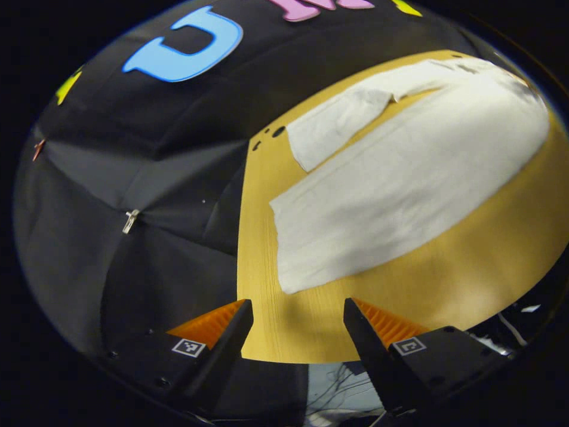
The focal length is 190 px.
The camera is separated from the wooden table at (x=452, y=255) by 13 centimetres.
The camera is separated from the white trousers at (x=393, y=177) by 22 centimetres.
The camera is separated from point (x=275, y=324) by 22 centimetres.
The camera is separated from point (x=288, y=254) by 27 centimetres.
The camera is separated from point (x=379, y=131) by 27 centimetres.
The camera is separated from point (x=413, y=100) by 25 centimetres.
